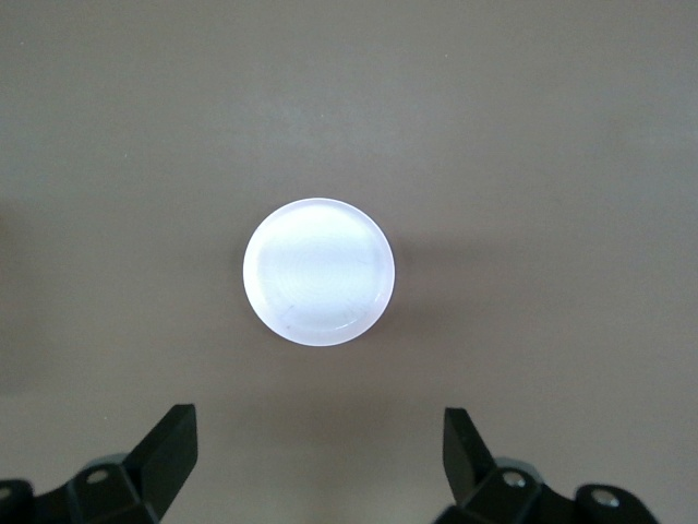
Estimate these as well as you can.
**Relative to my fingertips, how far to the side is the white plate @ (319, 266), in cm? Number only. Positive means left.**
2.7

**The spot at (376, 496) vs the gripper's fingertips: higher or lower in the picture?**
lower

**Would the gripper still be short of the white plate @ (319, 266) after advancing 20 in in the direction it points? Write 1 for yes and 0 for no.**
0

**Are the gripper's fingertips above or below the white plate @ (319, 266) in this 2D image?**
below

